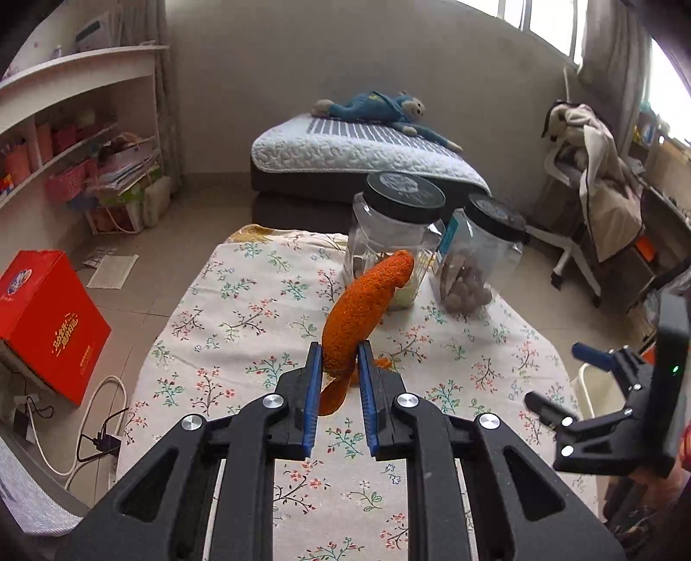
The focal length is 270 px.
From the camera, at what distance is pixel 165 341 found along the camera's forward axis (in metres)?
0.284

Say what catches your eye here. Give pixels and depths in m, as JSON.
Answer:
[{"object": "white flowery tablecloth", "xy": [242, 328], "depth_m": 0.315}, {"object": "long bumpy orange peel", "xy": [362, 307], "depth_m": 0.117}]

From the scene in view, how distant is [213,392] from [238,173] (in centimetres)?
109.1

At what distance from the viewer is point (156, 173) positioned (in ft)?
2.710

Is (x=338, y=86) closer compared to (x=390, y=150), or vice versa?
(x=390, y=150)

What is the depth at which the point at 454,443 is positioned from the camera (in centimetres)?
6.2

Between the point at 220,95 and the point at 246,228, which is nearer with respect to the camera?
the point at 246,228

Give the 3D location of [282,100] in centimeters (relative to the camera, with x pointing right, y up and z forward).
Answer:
(-23.4, 75.0, 87.3)

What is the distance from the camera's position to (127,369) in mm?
473

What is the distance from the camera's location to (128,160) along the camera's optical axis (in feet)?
2.159

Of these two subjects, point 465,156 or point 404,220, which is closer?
point 404,220

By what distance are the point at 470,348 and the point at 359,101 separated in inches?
30.16

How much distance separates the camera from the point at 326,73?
2.626 ft

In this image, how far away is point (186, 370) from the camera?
10.25 inches

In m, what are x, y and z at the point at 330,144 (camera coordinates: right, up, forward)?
(-0.022, 0.305, 0.520)

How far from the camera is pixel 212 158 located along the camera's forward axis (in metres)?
1.016

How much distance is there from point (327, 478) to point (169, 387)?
7.71 inches

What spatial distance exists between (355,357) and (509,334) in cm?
35.3
